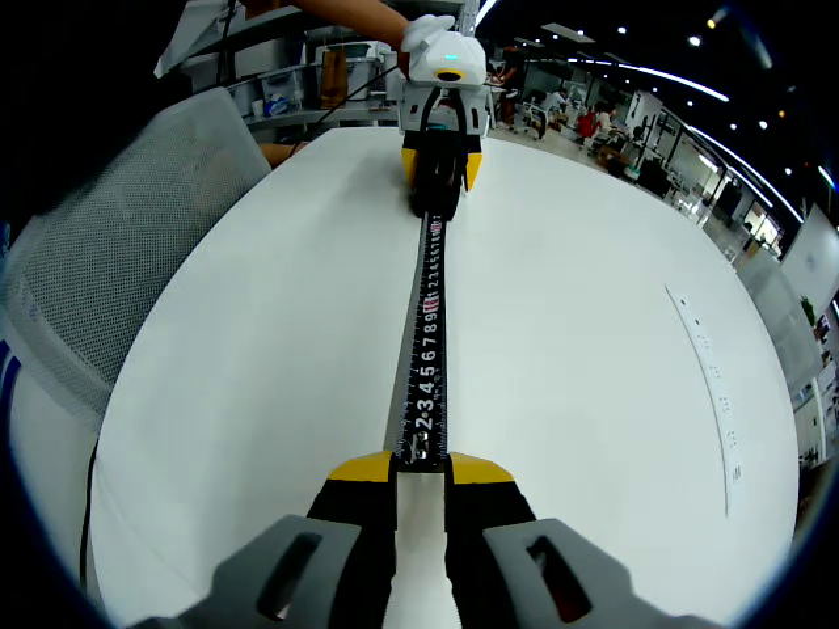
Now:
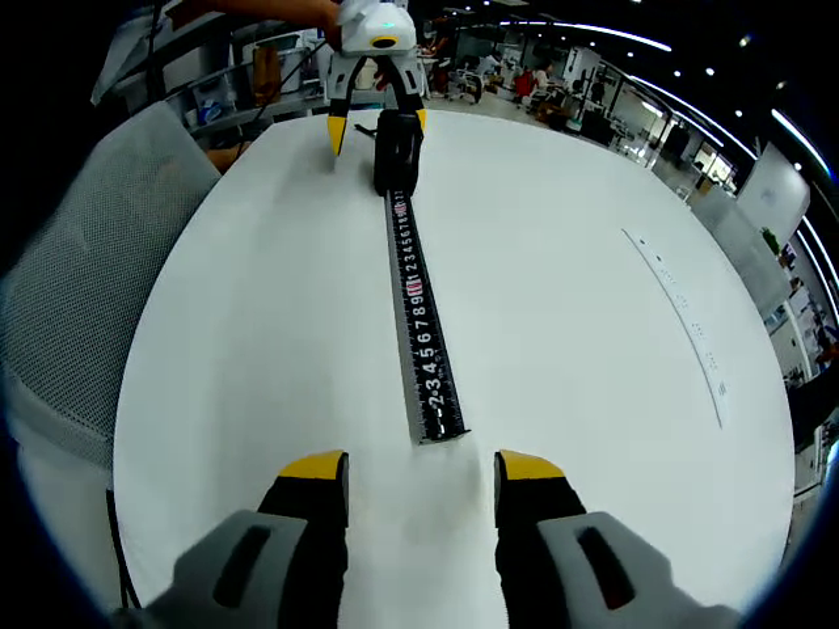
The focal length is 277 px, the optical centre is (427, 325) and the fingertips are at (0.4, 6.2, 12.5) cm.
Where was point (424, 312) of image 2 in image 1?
[434, 329]
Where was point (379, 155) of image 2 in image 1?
[418, 172]
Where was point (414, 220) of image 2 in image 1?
[445, 240]
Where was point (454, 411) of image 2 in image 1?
[440, 438]
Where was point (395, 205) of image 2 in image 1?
[431, 223]
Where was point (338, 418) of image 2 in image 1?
[341, 428]
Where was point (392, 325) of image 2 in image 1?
[400, 339]
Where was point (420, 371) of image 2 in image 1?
[414, 389]
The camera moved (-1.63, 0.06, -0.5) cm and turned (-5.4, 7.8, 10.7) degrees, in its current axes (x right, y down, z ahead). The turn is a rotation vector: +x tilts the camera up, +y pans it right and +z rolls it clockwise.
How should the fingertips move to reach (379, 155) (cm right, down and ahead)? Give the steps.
Match in image 1: (418, 172)
Lens distortion: too large to triangulate
Depth: about 23.4 cm
Right of the camera: about -4.7 cm
Down from the camera: about -16.8 cm
From the fingertips = (right, down, depth) - fingertips = (-4.7, -16.8, 23.4) - (0.4, 6.2, 12.5) = (-5.1, -23.0, 10.9) cm
Would closing now pinch that exact spot? no
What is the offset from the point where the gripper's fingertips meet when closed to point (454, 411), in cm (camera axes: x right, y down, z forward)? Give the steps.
Match in image 1: (440, 438)
Lens distortion: small
Corrected for the turn = (440, 438) rotated by (5.4, -7.8, -10.7) degrees = (420, 408)
Disparity in x = 420 - 454 = -34 px
Pixels from centre = 420 - 427 = -7 px
Depth = (focal length * move right - pixels from centre * move ahead) / disparity = (277 * (-1.63) - (-7) * (-0.5)) / (-34) = (-451.51 - 3.5) / (-34) = -455.01 / (-34) = 13.4 cm
Right of the camera: about 1.4 cm
Down from the camera: about 4.3 cm
From the fingertips = (right, down, depth) - fingertips = (1.4, 4.3, 13.4) - (0.4, 6.2, 12.5) = (1.0, -1.9, 0.9) cm
Would closing now pinch that exact spot? no
